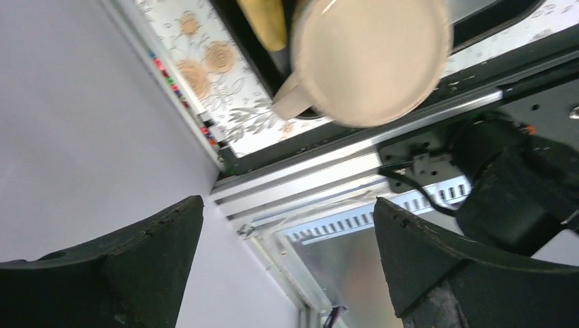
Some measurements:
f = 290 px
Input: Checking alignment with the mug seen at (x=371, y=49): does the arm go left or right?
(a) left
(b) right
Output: b
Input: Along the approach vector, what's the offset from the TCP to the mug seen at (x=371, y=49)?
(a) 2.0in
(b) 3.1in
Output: a
